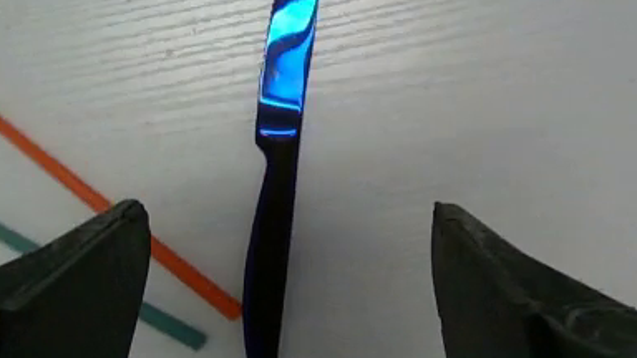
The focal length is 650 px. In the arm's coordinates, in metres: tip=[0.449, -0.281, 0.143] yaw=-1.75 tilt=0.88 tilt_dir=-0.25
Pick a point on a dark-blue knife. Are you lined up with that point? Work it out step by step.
Dark-blue knife: at (281, 120)
Spot straight below the gripper: (277, 180)
Gap right in the picture: about 0.002 m
Gap up in the picture: about 0.025 m
Picture right, in the arm's axes = (cos(yaw), sin(yaw)) = (cos(-1.75), sin(-1.75)) = (-0.178, -0.984)
Picture up, in the arm's axes = (-sin(yaw), cos(yaw)) = (0.984, -0.178)
Move = gap right * picture right + gap up * picture up = 0.002 * (-0.178, -0.984) + 0.025 * (0.984, -0.178) = (0.024, -0.006) m
Target = tip + move = (0.449, -0.281) + (0.024, -0.006) = (0.473, -0.287) m
Distance to move = sqrt(0.024^2 + (-0.006)^2) = 0.025 m
Lined up (within 0.02 m)? 0.025 >= 0.02, so no
